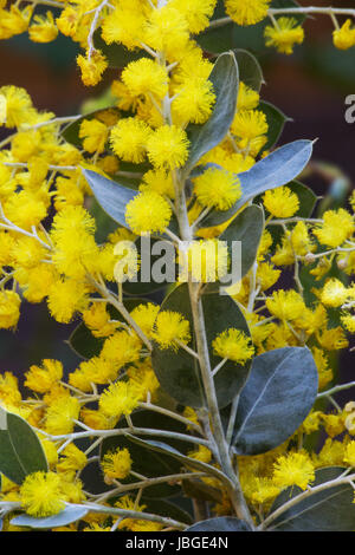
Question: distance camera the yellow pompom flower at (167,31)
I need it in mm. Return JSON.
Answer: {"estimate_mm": 207}

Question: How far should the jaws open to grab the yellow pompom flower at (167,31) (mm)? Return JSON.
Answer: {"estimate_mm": 10}

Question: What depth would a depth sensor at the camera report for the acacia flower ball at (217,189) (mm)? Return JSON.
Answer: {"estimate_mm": 210}

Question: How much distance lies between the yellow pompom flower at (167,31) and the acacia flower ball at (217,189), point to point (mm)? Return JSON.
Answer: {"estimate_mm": 31}

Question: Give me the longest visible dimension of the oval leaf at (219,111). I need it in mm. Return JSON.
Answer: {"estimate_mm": 25}

